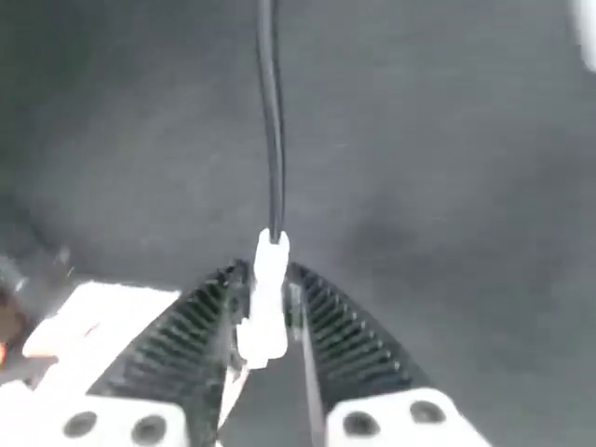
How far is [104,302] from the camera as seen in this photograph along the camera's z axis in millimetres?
224

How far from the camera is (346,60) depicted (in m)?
0.161

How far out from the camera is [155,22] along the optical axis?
15.7cm

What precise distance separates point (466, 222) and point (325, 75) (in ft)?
0.302

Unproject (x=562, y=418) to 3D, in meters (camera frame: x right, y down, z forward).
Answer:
(0.165, 0.123, 0.256)

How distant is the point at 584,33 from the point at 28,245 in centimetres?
25.6

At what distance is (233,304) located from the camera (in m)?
0.114

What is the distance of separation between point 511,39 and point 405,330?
14.6cm

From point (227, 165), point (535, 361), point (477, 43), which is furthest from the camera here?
point (535, 361)

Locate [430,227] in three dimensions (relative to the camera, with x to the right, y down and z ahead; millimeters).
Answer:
(64, 5, 195)

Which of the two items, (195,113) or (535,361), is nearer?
(195,113)

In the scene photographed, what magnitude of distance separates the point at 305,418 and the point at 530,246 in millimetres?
167

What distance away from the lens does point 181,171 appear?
0.613 ft

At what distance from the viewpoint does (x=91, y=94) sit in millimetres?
172

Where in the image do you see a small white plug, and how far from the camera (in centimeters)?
[264,316], 12.6 centimeters

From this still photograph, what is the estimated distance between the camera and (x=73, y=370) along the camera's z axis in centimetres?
22.0

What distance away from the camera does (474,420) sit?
26.0 centimetres

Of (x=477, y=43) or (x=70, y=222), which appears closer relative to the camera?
(x=477, y=43)
